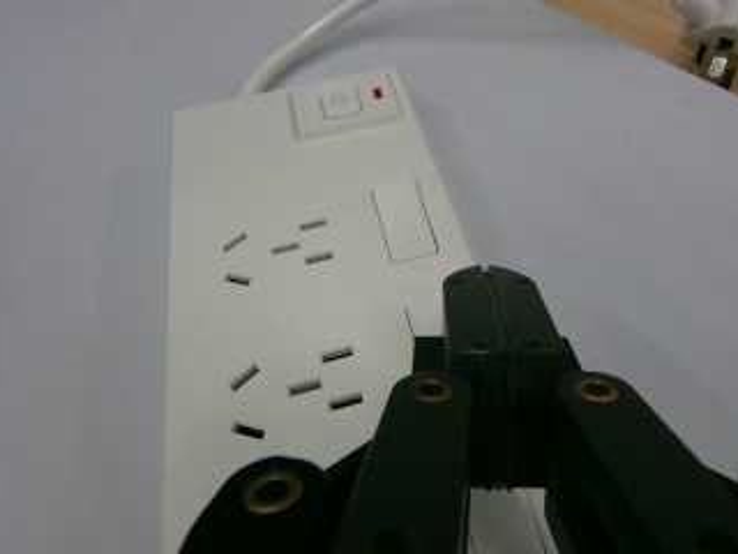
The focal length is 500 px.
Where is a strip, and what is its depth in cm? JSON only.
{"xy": [289, 287], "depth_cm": 13.7}
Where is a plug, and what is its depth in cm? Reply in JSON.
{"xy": [732, 26], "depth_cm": 21.8}
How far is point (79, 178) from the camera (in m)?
0.200
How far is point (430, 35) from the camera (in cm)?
24.7
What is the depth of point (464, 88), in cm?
22.2
